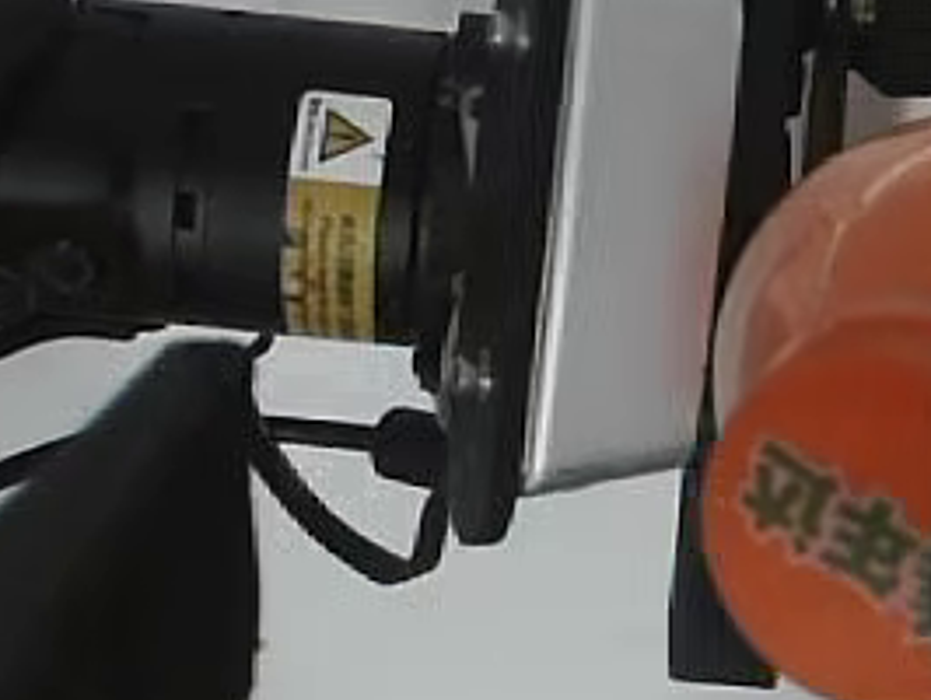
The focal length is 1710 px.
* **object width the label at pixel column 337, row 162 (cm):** 1.5
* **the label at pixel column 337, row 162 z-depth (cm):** 26.8
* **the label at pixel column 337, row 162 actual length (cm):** 4.1
